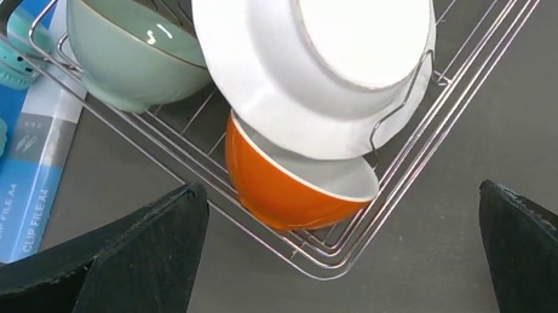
> Which way — right or left — should the gripper move to line up with the bowl at pixel x=139, y=61?
Left.
> Which horizontal direction does the white plate at pixel x=314, y=132 take toward the bowl at pixel x=139, y=61 in this image, right or left?
Left.
> To get the white plate at pixel x=314, y=132 to the bowl at pixel x=139, y=61, which way does it have to go in the frame: down or up?
Up.
